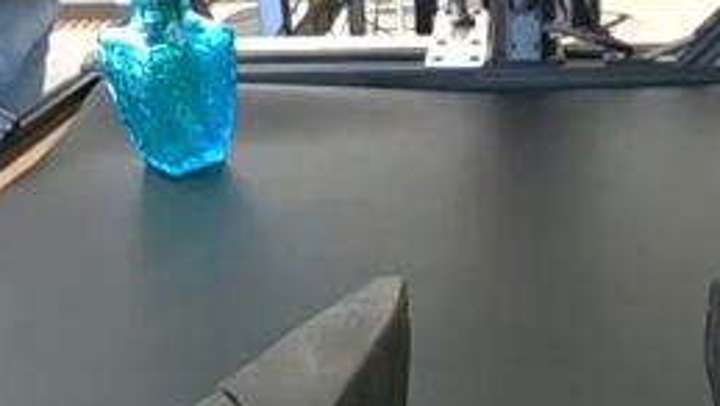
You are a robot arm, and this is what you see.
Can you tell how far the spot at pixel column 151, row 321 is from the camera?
0.48 m

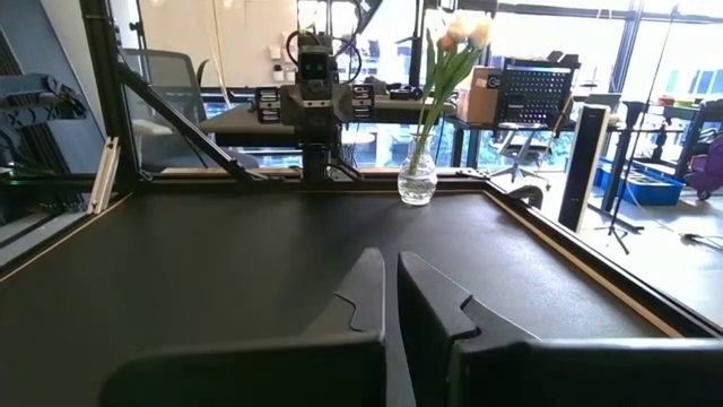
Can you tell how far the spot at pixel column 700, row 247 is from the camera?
2.64 m

